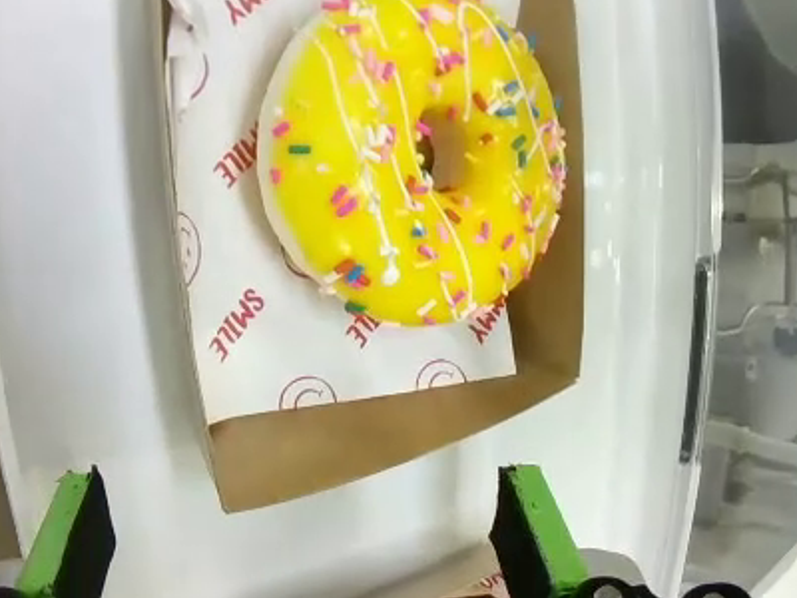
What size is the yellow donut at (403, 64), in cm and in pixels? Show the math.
Physical span ≈ 8.6 cm
Edge pixels: (338, 1), (479, 305)
Span in the image = sqrt((479 - 338)^2 + (305 - 1)^2) = 335 px
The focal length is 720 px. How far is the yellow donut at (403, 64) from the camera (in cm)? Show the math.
Depth = focal length * physical span / span in the image = 720 * 8.6 / 335 = 18.5 cm
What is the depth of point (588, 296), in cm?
28.0
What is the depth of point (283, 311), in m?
0.20
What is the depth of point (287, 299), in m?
0.20
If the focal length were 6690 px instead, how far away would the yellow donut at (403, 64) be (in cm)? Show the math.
Depth = focal length * physical span / span in the image = 6690 * 8.6 / 335 = 171.7 cm
